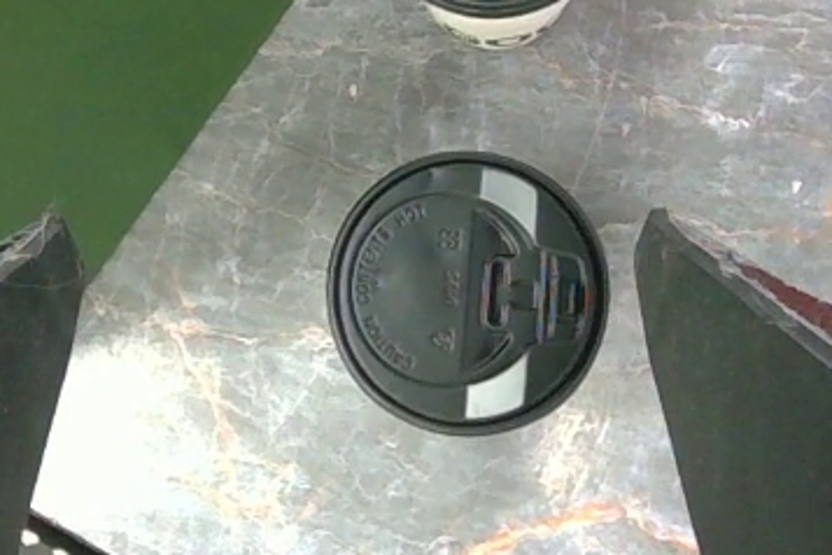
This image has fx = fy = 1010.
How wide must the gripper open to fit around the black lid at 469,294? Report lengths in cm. 8.6 cm
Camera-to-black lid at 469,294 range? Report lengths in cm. 31.0 cm
